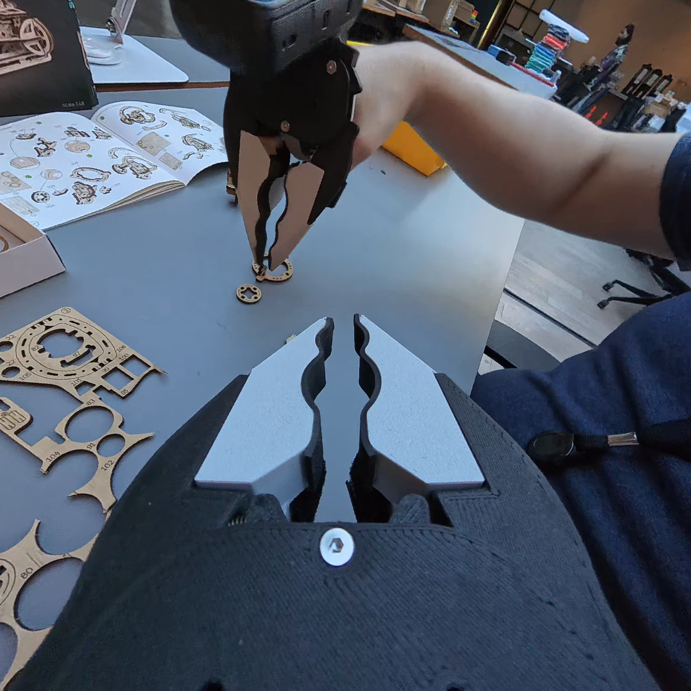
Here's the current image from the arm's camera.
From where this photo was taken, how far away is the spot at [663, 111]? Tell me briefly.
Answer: It's about 450 cm away.
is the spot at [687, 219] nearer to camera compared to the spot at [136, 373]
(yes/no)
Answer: no
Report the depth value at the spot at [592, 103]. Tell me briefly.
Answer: Roughly 332 cm.
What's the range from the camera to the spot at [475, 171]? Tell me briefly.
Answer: Estimated at 28 cm.
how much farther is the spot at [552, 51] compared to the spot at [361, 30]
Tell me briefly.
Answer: Roughly 137 cm.
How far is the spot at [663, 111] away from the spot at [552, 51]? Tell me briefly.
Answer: It's about 197 cm.
